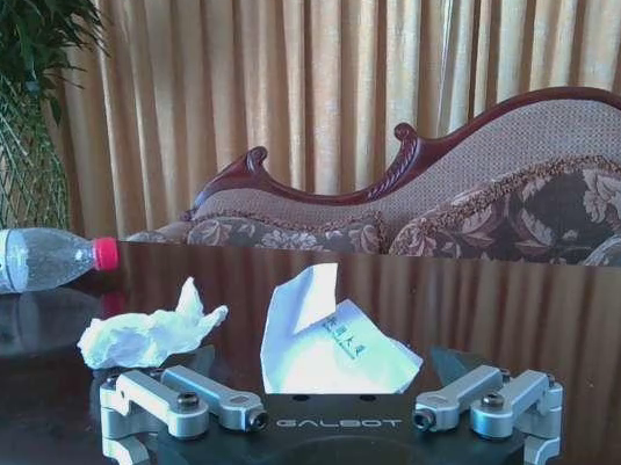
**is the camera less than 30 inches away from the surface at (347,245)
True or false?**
False

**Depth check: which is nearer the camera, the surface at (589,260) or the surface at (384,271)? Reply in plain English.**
The surface at (384,271), by the look of it.

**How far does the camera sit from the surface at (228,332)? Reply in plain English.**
Its depth is about 13.0 inches.

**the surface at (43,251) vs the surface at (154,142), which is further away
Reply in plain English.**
The surface at (154,142) lies farther out.

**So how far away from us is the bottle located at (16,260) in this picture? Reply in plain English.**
Estimated at 15.9 inches.

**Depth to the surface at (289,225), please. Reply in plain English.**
Somewhere near 62.8 inches.

